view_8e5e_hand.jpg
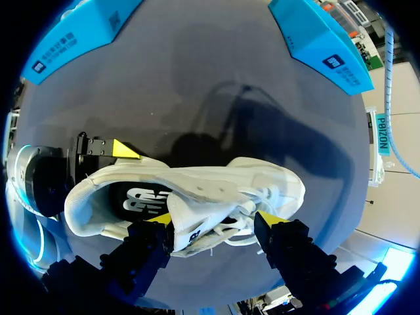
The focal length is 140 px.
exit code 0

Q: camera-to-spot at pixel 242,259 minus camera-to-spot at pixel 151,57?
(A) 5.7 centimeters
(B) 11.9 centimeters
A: (A) 5.7 centimeters
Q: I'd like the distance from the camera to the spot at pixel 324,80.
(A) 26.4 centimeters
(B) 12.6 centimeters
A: (A) 26.4 centimeters
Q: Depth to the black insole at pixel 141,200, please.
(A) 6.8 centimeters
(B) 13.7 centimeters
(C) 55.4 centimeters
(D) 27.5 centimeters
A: (B) 13.7 centimeters
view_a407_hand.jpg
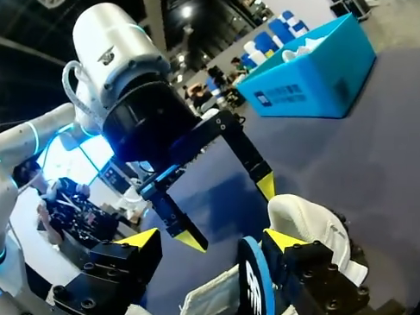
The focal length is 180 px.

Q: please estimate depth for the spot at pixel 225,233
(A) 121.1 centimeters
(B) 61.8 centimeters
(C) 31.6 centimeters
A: (C) 31.6 centimeters
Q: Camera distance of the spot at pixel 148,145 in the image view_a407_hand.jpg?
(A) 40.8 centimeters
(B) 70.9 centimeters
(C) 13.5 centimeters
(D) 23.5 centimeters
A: (C) 13.5 centimeters
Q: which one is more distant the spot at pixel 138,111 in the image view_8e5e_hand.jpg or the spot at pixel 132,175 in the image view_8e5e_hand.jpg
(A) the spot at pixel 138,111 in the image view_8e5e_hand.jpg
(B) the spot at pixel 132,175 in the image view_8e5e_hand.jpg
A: (A) the spot at pixel 138,111 in the image view_8e5e_hand.jpg
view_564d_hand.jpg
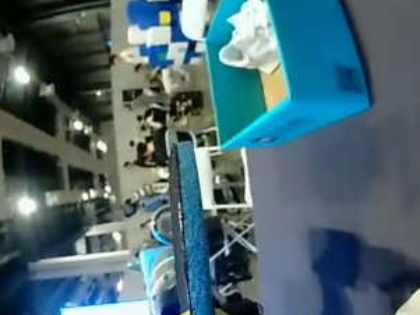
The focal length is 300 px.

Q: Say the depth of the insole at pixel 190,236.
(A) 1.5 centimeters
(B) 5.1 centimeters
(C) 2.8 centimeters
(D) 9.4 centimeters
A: (D) 9.4 centimeters
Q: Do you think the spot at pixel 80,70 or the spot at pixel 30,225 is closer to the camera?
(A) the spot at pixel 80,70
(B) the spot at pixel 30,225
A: (B) the spot at pixel 30,225
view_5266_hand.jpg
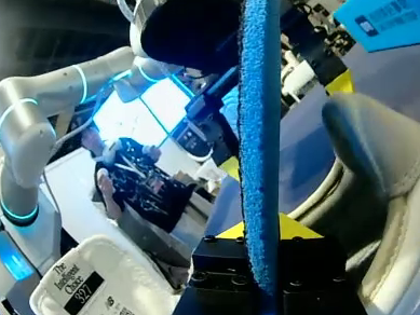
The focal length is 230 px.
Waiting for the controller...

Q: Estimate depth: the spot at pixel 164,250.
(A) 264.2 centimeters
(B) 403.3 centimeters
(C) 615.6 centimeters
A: (A) 264.2 centimeters
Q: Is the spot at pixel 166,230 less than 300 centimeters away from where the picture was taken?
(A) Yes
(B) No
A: (A) Yes
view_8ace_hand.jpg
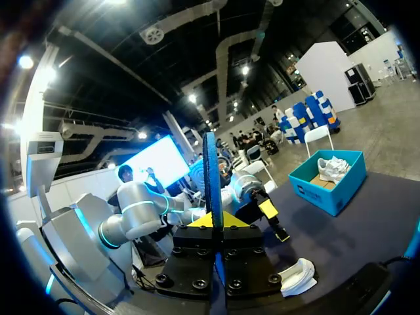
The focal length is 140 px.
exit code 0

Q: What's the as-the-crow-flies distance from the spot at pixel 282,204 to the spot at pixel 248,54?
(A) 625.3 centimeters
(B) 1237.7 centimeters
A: (A) 625.3 centimeters
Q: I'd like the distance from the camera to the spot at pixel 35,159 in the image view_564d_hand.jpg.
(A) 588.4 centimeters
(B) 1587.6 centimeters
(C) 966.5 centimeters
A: (A) 588.4 centimeters
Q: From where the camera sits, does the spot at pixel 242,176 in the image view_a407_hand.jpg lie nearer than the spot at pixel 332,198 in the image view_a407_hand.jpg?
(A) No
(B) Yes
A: (A) No
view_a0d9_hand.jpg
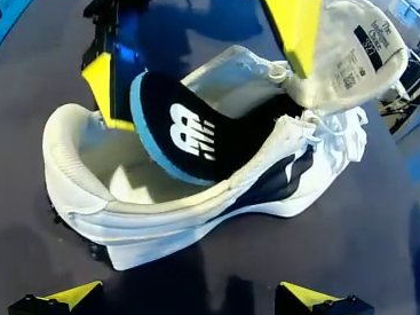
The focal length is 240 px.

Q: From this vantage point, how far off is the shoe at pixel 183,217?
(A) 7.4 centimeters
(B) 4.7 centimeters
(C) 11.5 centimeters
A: (C) 11.5 centimeters
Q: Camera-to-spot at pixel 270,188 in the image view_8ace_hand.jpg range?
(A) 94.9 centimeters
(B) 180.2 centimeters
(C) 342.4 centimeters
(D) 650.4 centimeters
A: (B) 180.2 centimeters
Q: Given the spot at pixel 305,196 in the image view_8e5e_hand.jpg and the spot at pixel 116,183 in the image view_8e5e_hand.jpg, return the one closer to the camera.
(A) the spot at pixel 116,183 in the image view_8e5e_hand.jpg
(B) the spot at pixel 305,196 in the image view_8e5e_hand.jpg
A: (A) the spot at pixel 116,183 in the image view_8e5e_hand.jpg
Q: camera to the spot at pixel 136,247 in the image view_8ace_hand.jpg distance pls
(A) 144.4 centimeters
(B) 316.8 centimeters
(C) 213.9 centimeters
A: (C) 213.9 centimeters
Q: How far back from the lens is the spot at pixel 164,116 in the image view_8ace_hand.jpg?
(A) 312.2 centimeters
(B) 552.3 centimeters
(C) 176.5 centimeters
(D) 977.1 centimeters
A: (B) 552.3 centimeters
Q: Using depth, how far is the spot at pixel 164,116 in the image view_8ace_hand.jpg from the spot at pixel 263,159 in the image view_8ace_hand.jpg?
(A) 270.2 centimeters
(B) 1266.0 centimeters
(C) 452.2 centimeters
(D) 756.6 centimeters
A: (C) 452.2 centimeters
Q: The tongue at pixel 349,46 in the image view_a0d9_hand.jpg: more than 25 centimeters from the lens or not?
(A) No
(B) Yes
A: (A) No
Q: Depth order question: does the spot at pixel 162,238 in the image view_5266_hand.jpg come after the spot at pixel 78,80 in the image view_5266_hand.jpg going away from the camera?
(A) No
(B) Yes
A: (B) Yes
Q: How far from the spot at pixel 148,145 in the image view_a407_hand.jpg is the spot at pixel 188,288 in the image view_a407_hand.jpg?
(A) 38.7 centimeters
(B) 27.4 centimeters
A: (B) 27.4 centimeters
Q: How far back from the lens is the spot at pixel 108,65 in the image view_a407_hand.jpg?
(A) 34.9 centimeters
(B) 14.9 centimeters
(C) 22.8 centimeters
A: (B) 14.9 centimeters
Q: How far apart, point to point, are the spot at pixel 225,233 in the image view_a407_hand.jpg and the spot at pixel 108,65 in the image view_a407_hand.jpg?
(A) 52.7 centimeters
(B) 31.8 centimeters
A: (B) 31.8 centimeters
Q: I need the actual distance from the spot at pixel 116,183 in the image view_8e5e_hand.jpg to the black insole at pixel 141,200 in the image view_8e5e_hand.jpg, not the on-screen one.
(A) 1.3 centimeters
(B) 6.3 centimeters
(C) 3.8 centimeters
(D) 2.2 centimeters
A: (C) 3.8 centimeters
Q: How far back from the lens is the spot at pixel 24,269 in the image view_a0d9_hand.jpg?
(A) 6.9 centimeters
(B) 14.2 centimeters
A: (B) 14.2 centimeters
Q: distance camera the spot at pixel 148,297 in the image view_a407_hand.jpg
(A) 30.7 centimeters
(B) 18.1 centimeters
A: (A) 30.7 centimeters
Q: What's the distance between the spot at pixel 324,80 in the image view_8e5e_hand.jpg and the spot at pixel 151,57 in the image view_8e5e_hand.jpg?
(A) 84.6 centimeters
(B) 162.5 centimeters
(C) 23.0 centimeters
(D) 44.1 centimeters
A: (D) 44.1 centimeters
